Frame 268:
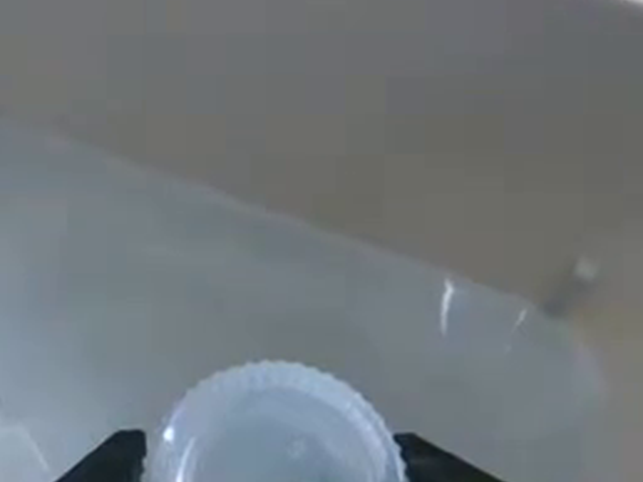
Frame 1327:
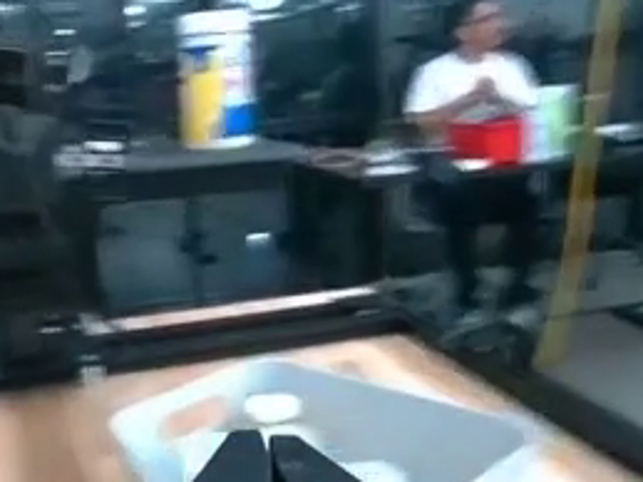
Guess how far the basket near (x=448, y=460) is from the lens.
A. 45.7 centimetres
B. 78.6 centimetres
A
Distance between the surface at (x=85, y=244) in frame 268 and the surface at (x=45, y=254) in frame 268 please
1.0 centimetres
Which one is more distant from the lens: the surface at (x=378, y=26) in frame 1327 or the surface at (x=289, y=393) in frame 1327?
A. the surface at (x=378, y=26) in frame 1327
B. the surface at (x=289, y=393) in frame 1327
A
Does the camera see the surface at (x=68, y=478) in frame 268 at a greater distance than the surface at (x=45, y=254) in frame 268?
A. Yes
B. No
B
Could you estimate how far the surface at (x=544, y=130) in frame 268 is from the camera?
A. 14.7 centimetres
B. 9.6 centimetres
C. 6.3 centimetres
A
